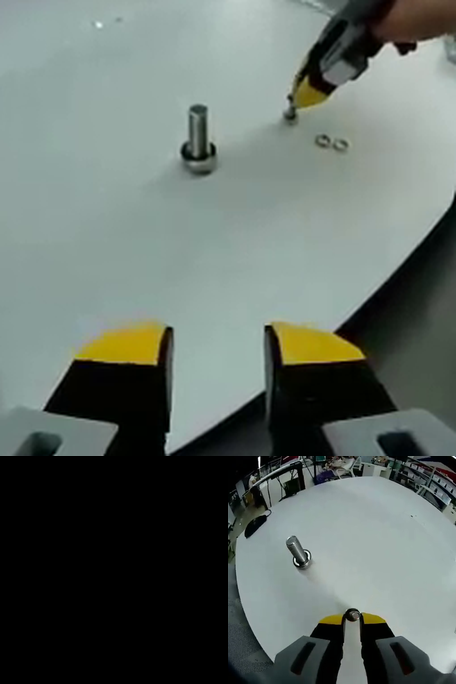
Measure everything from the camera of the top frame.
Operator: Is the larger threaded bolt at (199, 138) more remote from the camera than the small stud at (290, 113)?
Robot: No.
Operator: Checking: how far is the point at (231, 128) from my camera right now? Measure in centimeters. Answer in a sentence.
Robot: Judging by eye, the point at (231, 128) is 40.9 cm from the camera.
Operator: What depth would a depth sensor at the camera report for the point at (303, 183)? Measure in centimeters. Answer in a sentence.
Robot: The point at (303, 183) has a depth from the camera of 36.6 cm.
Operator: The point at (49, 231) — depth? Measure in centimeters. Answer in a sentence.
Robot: Measured from the camera, the point at (49, 231) is 32.0 cm away.
